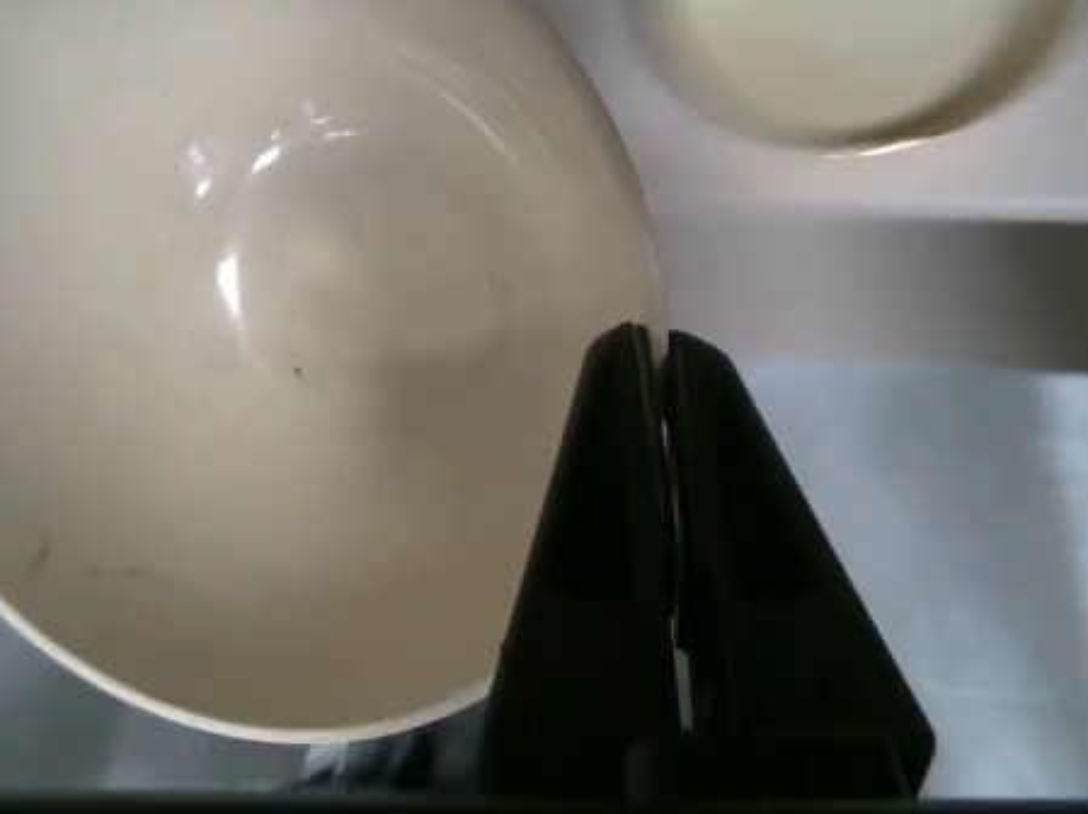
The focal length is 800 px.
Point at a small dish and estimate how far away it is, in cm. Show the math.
Pixel: (856, 39)
Edges: (648, 48), (1050, 48)
Span in the image = 1050 - 648 = 402 px
Actual span ≈ 12.7 cm
Depth = focal length * actual span / span in the image = 800 * 12.7 / 402 = 25.3 cm
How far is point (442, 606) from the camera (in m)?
0.16
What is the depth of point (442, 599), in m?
0.16
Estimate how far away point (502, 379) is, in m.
0.18
